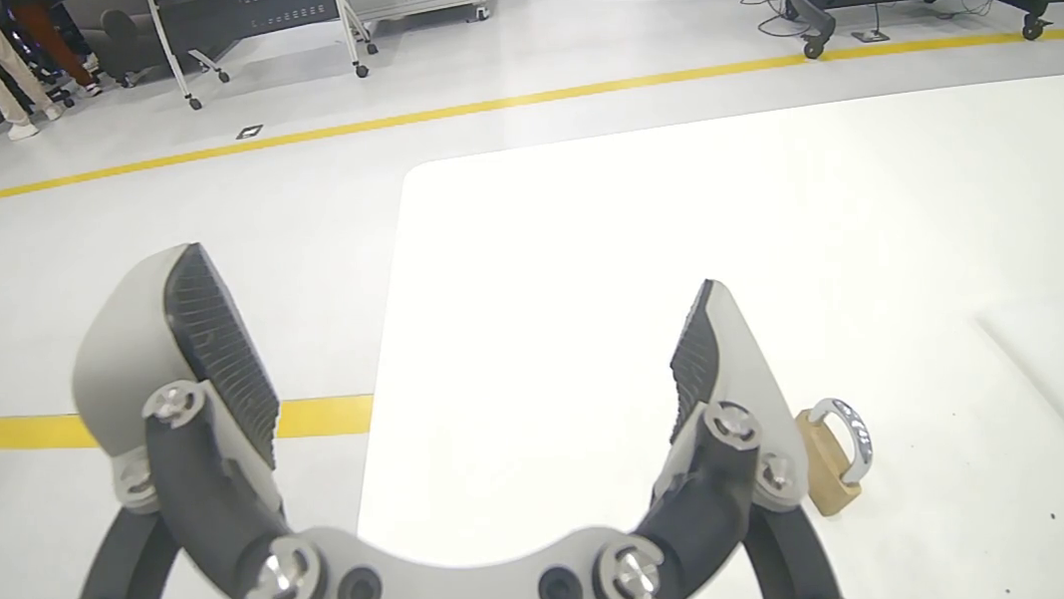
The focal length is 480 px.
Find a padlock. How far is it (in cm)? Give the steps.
Location: (832, 459)
Edge pixels: (827, 398), (847, 505)
Span in pixels = sqrt((847 - 827)^2 + (505 - 398)^2) = 109 px
True span ≈ 5.5 cm
Depth = focal length * true span / span in pixels = 480 * 5.5 / 109 = 24.2 cm
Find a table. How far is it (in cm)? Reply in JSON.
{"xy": [651, 236], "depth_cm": 39.4}
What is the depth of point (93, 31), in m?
3.002
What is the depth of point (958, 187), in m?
0.370
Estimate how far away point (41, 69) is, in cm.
336.7
